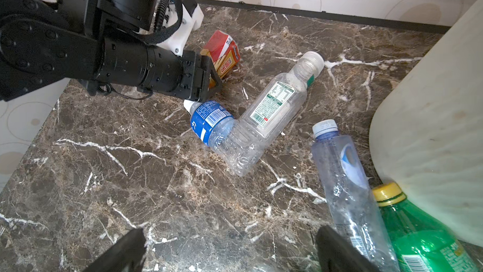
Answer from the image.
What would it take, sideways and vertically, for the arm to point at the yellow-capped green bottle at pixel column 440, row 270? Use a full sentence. You point straight at the yellow-capped green bottle at pixel column 440, row 270 after moving 211 millimetres right and 105 millimetres down.
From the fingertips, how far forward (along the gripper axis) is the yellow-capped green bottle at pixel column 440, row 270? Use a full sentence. Along the tool axis, the yellow-capped green bottle at pixel column 440, row 270 sits beyond the tool tip by 38 millimetres.
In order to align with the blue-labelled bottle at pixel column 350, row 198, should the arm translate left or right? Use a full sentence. Compared with the jaws, the blue-labelled bottle at pixel column 350, row 198 is off to the right.
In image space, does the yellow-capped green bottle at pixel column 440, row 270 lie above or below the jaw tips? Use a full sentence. In the 2D image, the yellow-capped green bottle at pixel column 440, row 270 is below the jaw tips.
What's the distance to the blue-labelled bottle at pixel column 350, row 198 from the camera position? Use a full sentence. From the viewpoint of this photo, the blue-labelled bottle at pixel column 350, row 198 is 216 millimetres away.
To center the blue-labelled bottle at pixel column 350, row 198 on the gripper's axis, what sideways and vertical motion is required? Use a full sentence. The sideways and vertical offset from the gripper's axis to the blue-labelled bottle at pixel column 350, row 198 is 147 millimetres right and 73 millimetres down.
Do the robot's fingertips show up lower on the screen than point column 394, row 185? Yes.
